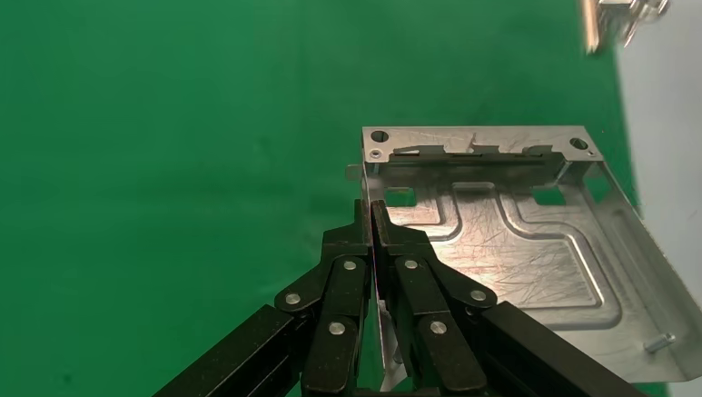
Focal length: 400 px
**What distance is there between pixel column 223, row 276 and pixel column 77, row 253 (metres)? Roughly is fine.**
0.10

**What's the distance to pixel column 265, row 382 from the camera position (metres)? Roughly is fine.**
0.09

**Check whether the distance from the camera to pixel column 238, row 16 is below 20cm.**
No

